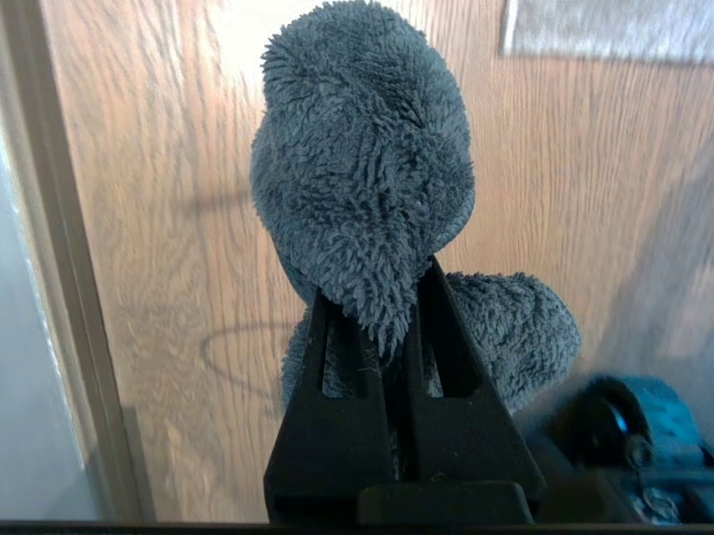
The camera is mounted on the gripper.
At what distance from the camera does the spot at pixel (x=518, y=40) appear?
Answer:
approximately 17.2 in
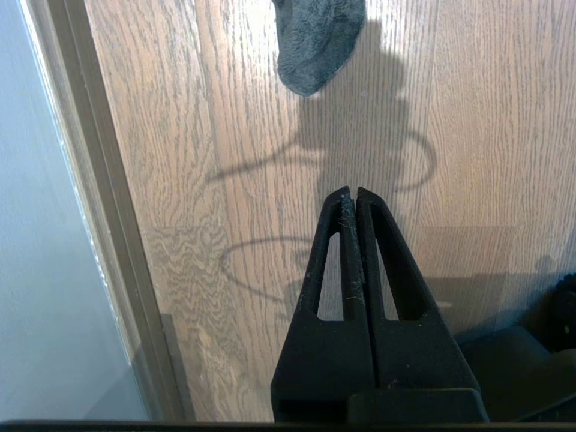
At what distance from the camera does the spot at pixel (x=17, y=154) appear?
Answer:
approximately 14.3 in
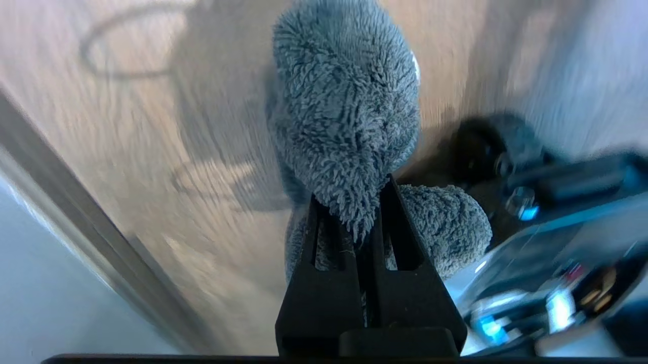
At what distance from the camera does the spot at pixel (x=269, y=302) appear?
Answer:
approximately 28.6 in
